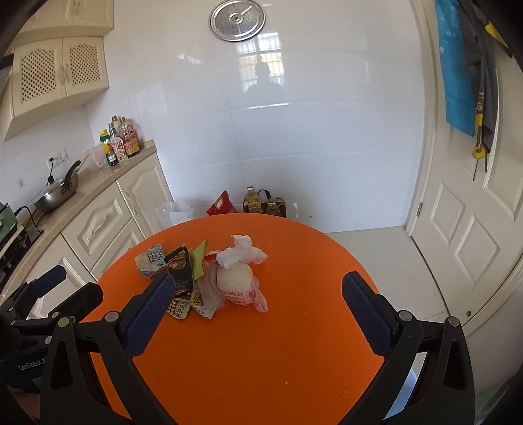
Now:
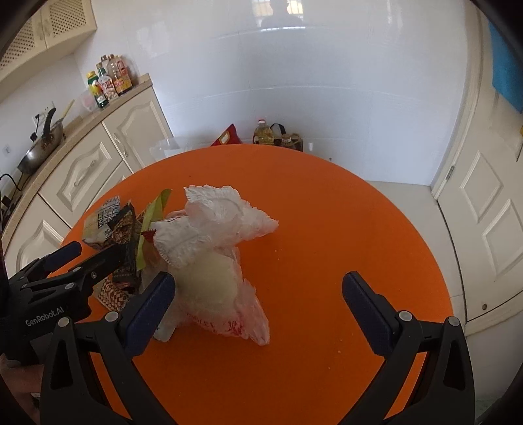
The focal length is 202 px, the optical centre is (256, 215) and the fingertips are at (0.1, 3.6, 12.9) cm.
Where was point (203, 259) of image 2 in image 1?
[236, 265]
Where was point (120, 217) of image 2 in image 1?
[174, 254]
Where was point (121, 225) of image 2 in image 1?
[176, 259]
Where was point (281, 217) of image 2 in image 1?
[270, 254]
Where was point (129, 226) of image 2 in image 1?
[183, 259]
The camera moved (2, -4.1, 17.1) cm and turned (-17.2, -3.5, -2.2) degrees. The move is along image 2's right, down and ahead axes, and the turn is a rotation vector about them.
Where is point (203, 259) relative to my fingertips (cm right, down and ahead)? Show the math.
Match in image 1: (236, 265)
Lens distortion: small
Corrected for the turn = (236, 265) rotated by (17.2, 3.5, 2.2) degrees = (248, 203)
Shift in y = 203 − 259 = -56 px
Pixels from centre = 203 − 215 = -12 px
Depth = (focal length × move down − pixels from centre × move ahead) ÷ shift = (202 × (-4.1) − (-12) × 17.1) ÷ (-56) = (-828.2 − (-205.2)) ÷ (-56) = -623 ÷ (-56) = 11.1 cm
Right of the camera ≈ -3.0 cm
Down from the camera ≈ 2.6 cm
From the fingertips = (right, down, depth) − fingertips = (-3.0, 2.6, 11.1) − (0.1, 3.6, 12.9) = (-3.1, -1.0, -1.8) cm
Would closing now pinch that exact spot? maybe
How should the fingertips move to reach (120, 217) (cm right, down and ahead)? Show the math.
Match in image 1: (174, 254)
Lens distortion: too large to triangulate
Depth by eye ≈ 18.3 cm
Right of the camera ≈ -14.8 cm
Down from the camera ≈ 0.3 cm
From the fingertips = (right, down, depth) − fingertips = (-14.8, 0.3, 18.3) − (0.1, 3.6, 12.9) = (-14.9, -3.3, 5.4) cm
Would closing now pinch that exact spot? no
